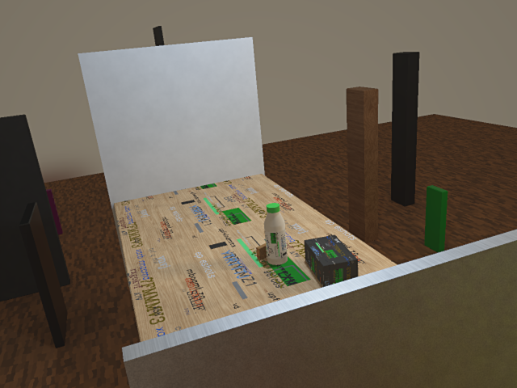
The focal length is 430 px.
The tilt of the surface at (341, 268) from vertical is 0°.
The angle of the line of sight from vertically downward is 70°.
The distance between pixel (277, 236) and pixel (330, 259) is 140 mm.
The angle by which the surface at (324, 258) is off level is 1°.
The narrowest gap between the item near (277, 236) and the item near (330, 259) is 42 mm.
